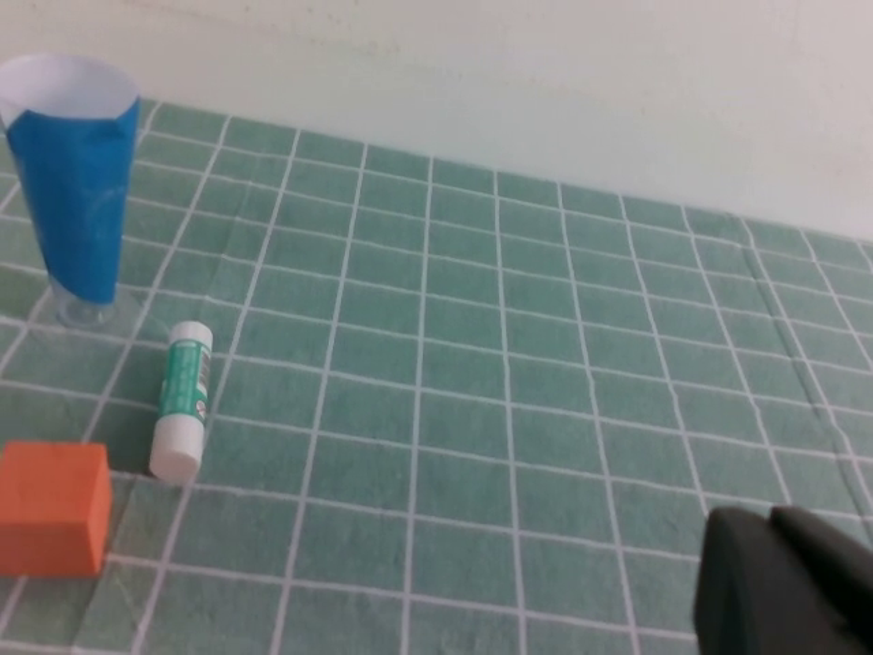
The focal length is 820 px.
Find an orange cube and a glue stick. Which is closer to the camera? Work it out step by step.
Orange cube: pixel (56, 485), depth ≈ 30.3 cm
Glue stick: pixel (178, 446), depth ≈ 34.9 cm
Compare the depths: 30.3 < 34.9
Answer: orange cube
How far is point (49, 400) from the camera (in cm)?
37.7
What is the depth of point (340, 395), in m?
0.419
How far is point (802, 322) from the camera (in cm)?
55.9
